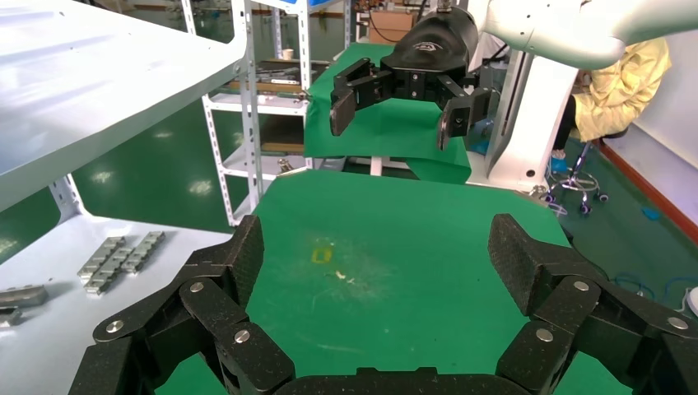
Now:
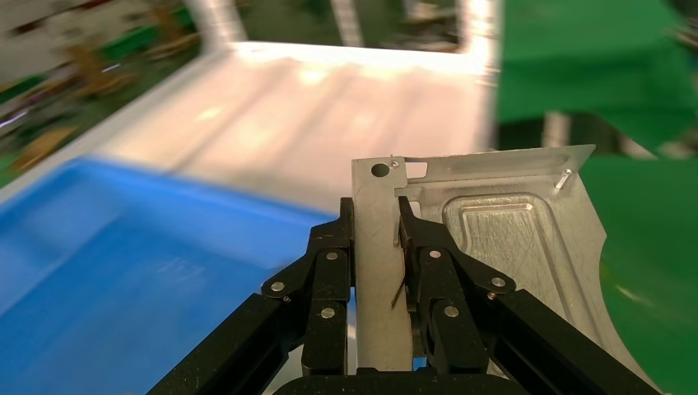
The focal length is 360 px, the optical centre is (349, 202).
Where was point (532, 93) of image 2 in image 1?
[346, 138]
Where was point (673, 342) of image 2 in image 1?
[351, 314]
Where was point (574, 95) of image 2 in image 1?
[380, 146]
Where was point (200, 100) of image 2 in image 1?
out of view
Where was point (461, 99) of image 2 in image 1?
[188, 76]
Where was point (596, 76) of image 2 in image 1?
[395, 132]
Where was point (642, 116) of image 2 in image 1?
[428, 172]
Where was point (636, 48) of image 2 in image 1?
[421, 115]
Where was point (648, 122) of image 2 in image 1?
[432, 177]
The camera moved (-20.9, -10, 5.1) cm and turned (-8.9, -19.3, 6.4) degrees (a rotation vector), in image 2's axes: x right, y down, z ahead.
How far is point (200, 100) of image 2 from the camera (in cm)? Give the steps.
In image 1: out of view, so can't triangulate
Depth by eye ≈ 56.5 cm
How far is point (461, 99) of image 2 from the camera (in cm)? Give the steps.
In image 1: (188, 76)
Lens distortion: small
Without the rotation = (188, 76) rotated by (8.9, 19.3, -6.4) degrees = (298, 36)
Parallax in x = 298 − 461 = -163 px
Pixels from centre = 298 − 349 = -51 px
Depth = (focal length × move right − pixels from centre × move ahead) / parallax = (360 × (-20.9) − (-51) × 5.1) / (-163) = (-7524 − (-260.1)) / (-163) = -7263.9 / (-163) = 44.6 cm
